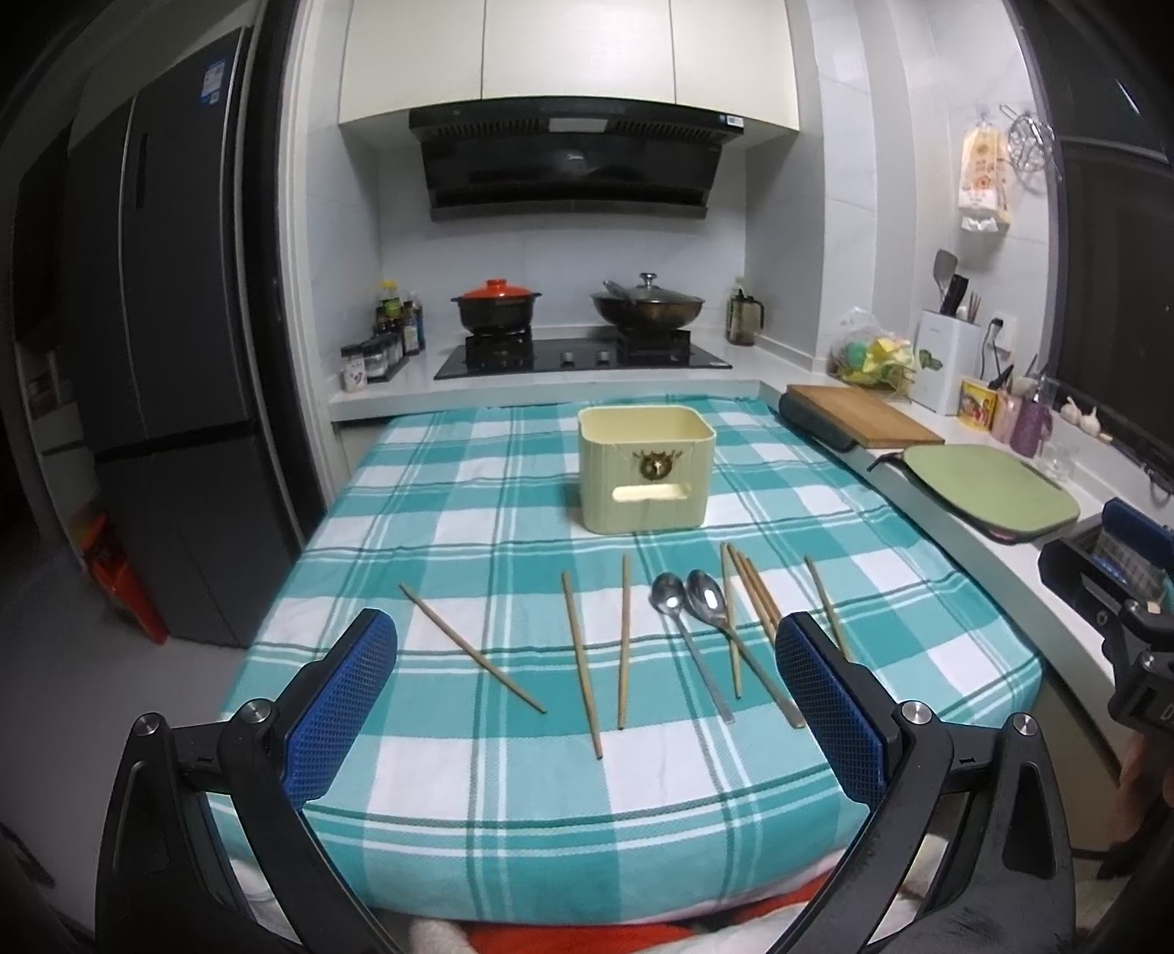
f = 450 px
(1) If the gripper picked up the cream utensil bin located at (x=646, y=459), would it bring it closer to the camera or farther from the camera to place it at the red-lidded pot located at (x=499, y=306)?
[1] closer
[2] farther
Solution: 2
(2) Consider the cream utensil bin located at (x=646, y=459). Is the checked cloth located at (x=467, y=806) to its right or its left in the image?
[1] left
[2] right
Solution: 1
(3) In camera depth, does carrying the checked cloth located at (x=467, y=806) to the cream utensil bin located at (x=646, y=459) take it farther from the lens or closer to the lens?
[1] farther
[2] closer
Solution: 1
